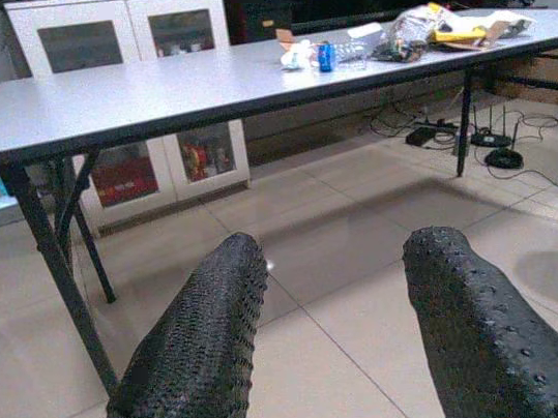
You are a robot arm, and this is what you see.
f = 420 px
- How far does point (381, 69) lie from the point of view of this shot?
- around 29.8 in
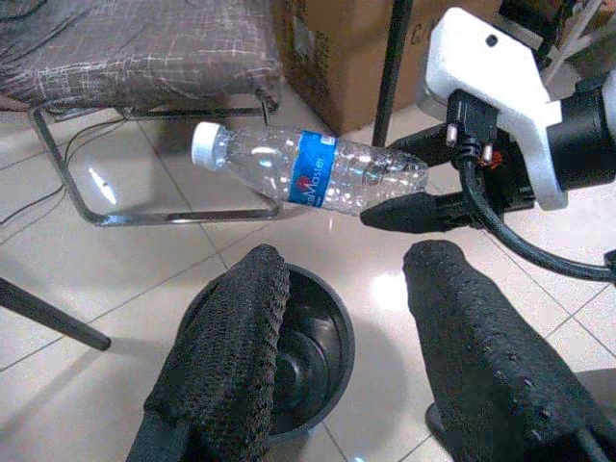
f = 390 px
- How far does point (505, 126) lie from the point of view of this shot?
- around 6.3 in
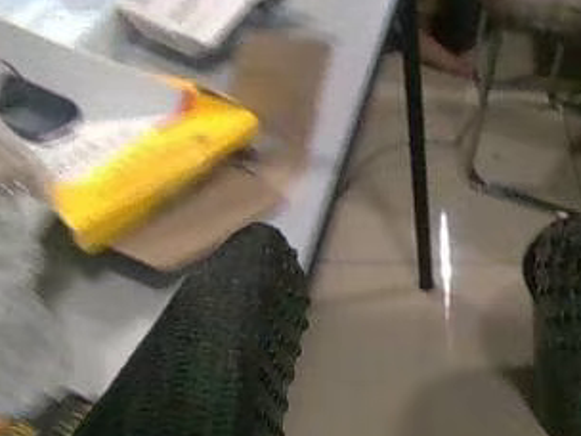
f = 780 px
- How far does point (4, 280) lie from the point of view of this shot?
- around 11.6 in
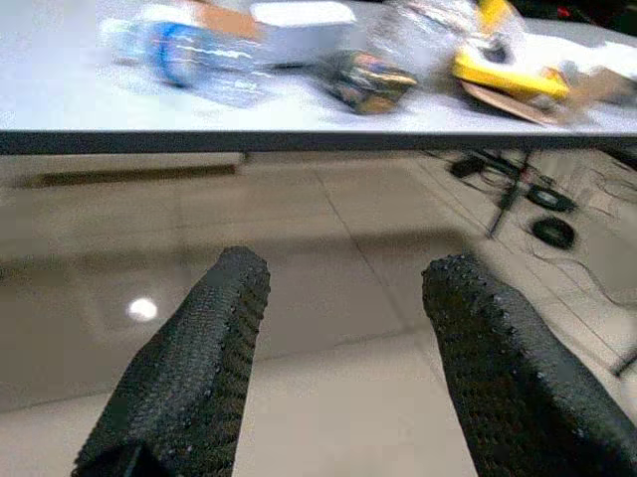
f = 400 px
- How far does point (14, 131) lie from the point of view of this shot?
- around 9.9 in
